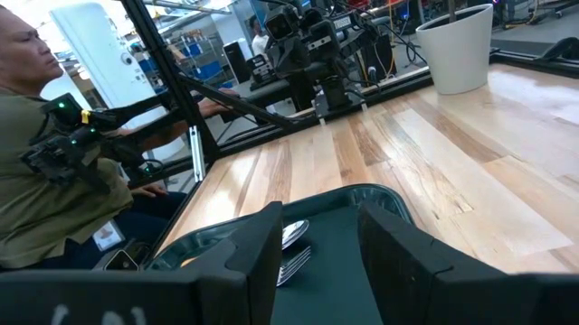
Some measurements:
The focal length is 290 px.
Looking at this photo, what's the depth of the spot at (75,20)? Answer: 404.8 cm
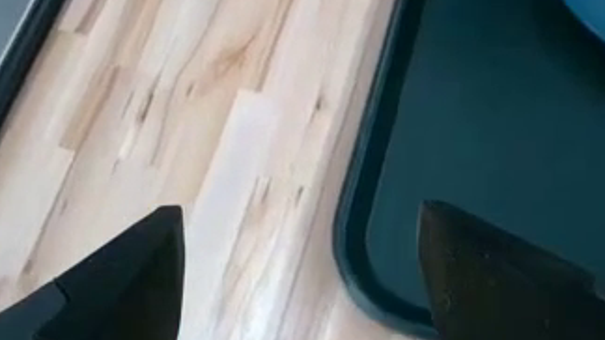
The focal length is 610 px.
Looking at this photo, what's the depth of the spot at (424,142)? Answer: 46.9 cm
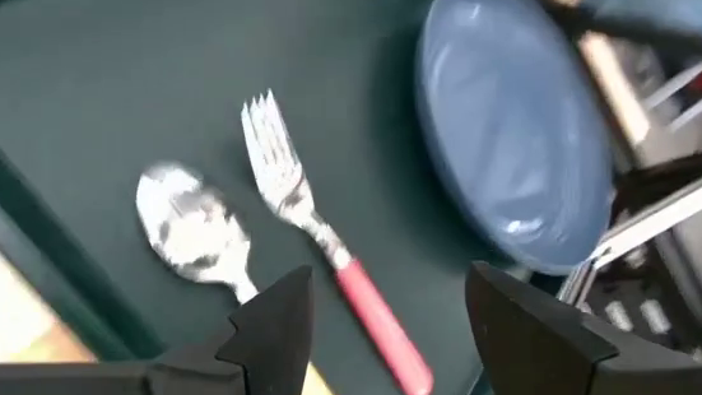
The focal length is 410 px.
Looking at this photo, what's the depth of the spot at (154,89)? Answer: 21.0 cm
